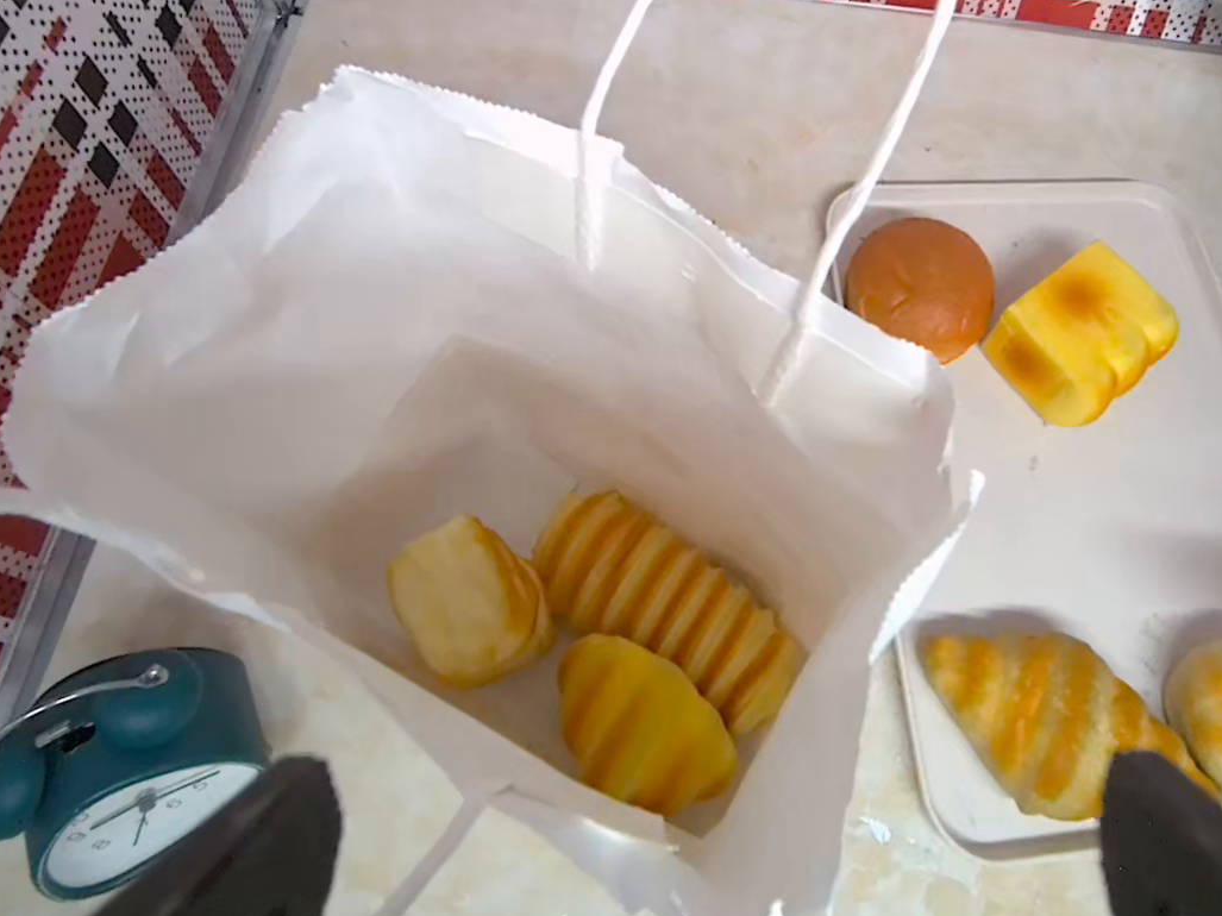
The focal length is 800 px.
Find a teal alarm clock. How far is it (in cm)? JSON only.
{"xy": [133, 750], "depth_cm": 31.2}
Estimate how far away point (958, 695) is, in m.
0.404
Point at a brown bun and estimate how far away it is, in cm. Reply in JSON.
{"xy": [919, 283], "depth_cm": 48.5}
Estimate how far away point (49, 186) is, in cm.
44.1
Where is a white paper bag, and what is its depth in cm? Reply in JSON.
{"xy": [451, 324], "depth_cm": 34.7}
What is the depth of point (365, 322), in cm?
30.6
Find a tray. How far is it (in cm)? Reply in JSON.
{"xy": [1141, 537], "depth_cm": 47.6}
